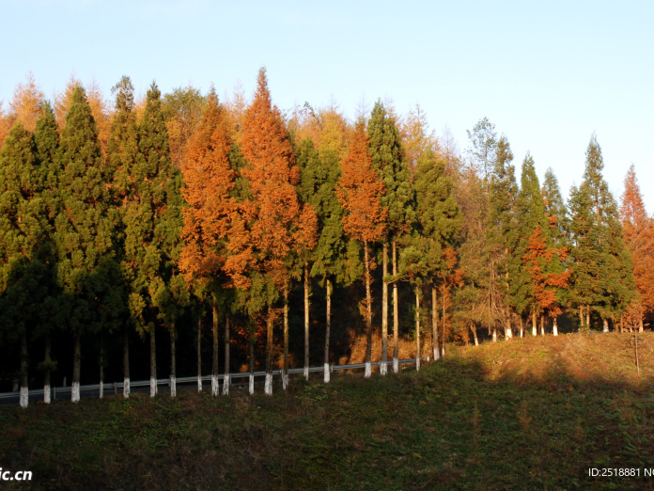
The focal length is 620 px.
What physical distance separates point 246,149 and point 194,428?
14.3 meters

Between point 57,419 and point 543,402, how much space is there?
21682 millimetres

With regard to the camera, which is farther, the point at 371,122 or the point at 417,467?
the point at 371,122

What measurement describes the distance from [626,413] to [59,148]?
27.7 meters

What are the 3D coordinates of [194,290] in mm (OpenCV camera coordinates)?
(-6414, 2164, 29737)

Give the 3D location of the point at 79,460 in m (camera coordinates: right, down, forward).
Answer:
(-8.16, 7.07, 20.11)

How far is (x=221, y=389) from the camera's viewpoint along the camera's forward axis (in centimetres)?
3032

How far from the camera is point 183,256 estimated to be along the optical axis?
28.9 meters

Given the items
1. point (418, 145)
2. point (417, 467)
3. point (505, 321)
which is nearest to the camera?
point (417, 467)

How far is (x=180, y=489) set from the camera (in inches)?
797

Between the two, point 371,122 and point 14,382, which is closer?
point 14,382

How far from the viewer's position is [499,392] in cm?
3206

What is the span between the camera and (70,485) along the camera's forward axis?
18830 millimetres

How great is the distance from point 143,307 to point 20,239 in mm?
5907

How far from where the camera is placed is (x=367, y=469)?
22.8m

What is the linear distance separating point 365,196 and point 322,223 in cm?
287

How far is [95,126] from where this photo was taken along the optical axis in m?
29.3

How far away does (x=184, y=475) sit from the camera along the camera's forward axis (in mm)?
21047

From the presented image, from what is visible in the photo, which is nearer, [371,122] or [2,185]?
[2,185]

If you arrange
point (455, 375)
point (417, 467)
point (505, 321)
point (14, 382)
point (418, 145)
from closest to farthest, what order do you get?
point (417, 467)
point (14, 382)
point (455, 375)
point (505, 321)
point (418, 145)

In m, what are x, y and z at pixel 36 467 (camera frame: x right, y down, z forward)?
(-9.07, 6.90, 19.01)

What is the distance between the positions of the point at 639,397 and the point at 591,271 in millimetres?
21841

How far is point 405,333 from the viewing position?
160 feet
